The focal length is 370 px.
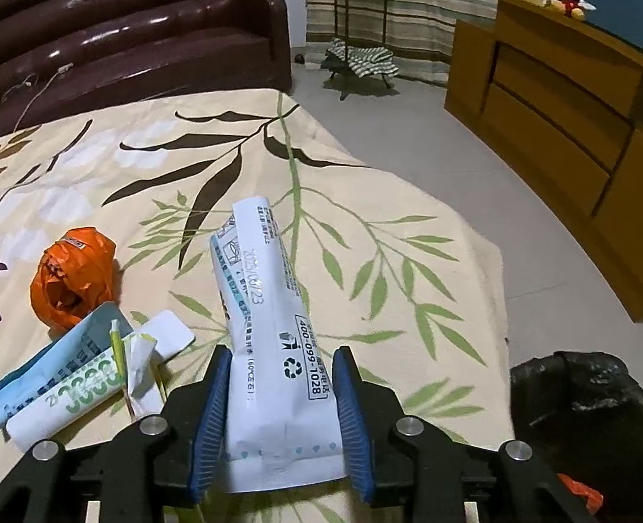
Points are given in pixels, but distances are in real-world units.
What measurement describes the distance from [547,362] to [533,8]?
124.3cm

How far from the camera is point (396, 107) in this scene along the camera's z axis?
1.731 m

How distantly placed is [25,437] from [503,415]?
198mm

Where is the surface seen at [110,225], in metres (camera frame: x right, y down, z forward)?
(-0.131, -0.023, 0.203)

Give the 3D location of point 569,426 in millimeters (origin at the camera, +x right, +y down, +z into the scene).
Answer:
(245, 156, 270)

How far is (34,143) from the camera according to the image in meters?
0.331

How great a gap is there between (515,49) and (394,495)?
1551mm

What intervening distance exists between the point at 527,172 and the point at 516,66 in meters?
0.427

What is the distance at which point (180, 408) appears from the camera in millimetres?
82

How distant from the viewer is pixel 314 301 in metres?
0.168

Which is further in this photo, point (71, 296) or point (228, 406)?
point (71, 296)

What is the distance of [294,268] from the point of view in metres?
0.183

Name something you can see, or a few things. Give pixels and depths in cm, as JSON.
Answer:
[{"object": "crumpled white-and-blue pouch", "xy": [266, 323], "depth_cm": 11.3}]

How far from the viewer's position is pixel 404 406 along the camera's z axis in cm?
13.2

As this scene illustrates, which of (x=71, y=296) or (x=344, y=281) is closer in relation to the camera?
(x=71, y=296)

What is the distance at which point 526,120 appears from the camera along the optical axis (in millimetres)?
1192

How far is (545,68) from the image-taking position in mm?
997

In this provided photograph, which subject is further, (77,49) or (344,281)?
(77,49)
